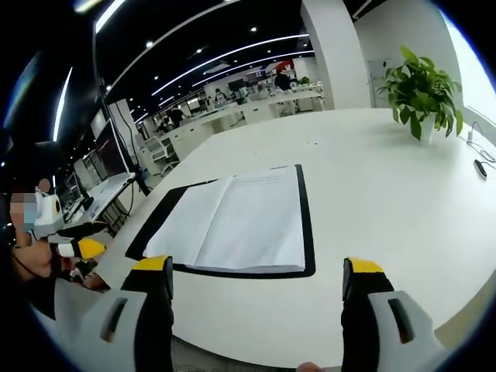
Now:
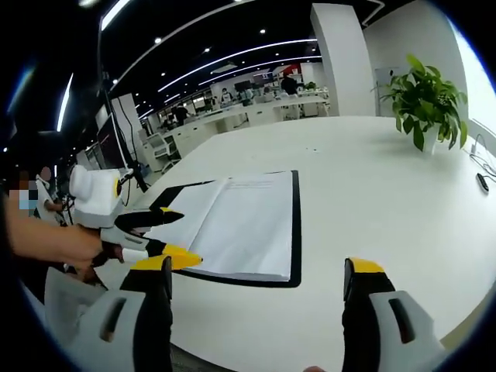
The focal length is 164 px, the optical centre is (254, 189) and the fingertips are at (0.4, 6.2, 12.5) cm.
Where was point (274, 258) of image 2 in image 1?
[289, 249]
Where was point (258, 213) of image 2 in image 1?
[267, 208]
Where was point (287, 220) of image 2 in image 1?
[296, 213]
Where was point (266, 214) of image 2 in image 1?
[275, 208]
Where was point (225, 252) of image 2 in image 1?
[239, 247]
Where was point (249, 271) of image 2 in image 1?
[265, 264]
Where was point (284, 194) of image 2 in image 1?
[291, 188]
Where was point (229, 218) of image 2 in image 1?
[238, 215]
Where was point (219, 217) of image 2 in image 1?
[229, 214]
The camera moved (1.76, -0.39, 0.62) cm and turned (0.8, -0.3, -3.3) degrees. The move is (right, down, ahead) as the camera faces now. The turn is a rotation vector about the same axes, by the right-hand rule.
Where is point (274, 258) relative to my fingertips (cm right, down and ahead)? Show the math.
Same point in image 1: (289, 249)
Lens distortion: too large to triangulate
Depth: about 22.3 cm
Right of the camera: about 2.9 cm
Down from the camera: about 10.0 cm
Offset = (right, down, depth) - fingertips = (2.9, 10.0, 22.3) - (0.4, 6.2, 12.5) = (2.5, 3.8, 9.8) cm
Between the fingers? no
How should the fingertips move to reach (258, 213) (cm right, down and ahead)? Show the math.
Same point in image 1: (267, 208)
Lens distortion: small
Corrected for the turn = (267, 208) rotated by (-0.8, 0.3, 3.3) degrees = (267, 211)
Disparity in x = 267 - 258 = 9 px, too small to triangulate
Depth: about 32.5 cm
Right of the camera = (x - centre x) * depth / focal length = (258 - 254) * 32.5 / 164 = 0.8 cm
Down from the camera = (y - centre y) * depth / focal length = (213 - 189) * 32.5 / 164 = 4.8 cm
Offset = (right, down, depth) - fingertips = (0.8, 4.8, 32.5) - (0.4, 6.2, 12.5) = (0.4, -1.4, 20.0) cm
Between the fingers? no
